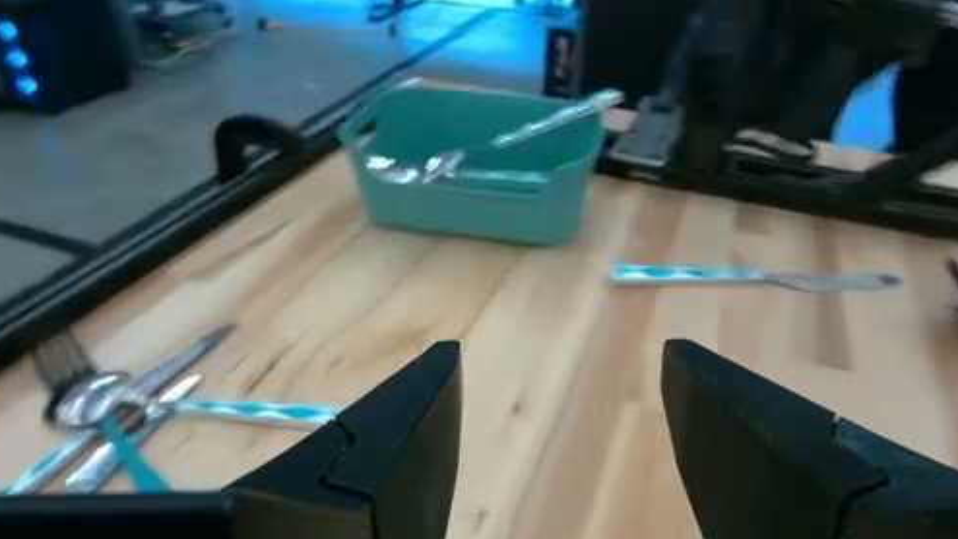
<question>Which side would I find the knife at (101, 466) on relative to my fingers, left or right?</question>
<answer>left</answer>
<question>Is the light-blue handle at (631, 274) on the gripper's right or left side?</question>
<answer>right</answer>
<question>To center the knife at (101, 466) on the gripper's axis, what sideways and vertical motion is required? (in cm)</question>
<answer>left by 21.8 and down by 15.3</answer>
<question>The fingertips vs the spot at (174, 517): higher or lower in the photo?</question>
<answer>higher</answer>
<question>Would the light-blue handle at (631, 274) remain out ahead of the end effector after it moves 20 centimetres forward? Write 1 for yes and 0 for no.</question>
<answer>1</answer>
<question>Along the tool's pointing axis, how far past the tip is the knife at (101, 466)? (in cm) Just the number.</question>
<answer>16.6</answer>
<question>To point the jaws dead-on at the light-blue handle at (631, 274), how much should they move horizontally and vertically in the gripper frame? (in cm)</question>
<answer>right by 8.2 and down by 11.6</answer>
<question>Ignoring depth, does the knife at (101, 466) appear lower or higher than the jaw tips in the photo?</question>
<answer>lower</answer>
